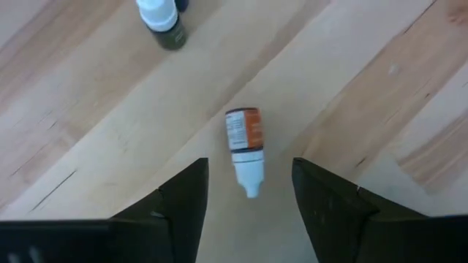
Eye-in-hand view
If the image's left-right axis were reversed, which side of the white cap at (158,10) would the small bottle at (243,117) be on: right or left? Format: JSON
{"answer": "left"}
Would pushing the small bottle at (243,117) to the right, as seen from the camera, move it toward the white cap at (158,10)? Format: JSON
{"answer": "no"}
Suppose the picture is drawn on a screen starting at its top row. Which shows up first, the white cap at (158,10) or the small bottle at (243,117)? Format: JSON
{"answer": "the white cap"}
